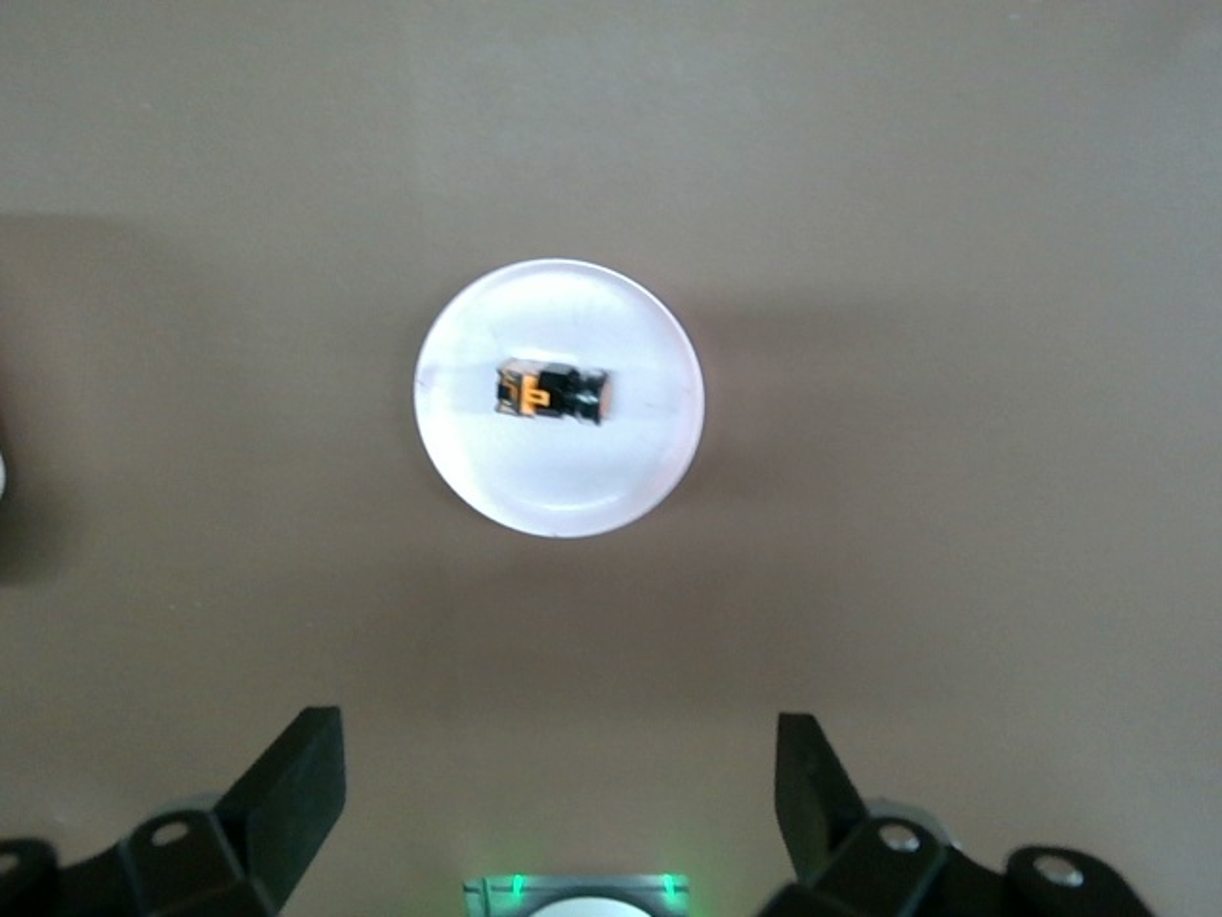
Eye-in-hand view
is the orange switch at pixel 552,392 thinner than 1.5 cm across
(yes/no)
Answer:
No.
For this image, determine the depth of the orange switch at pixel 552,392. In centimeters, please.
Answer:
Seen from the camera, the orange switch at pixel 552,392 lies at a depth of 45.4 cm.
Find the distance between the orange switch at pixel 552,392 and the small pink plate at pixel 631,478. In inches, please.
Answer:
The small pink plate at pixel 631,478 lies at a distance from the orange switch at pixel 552,392 of about 3.6 in.
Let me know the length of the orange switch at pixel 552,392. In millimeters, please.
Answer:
The longest measurement of the orange switch at pixel 552,392 is around 69 mm.
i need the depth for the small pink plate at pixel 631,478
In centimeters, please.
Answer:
The range from the camera to the small pink plate at pixel 631,478 is 50.8 cm.
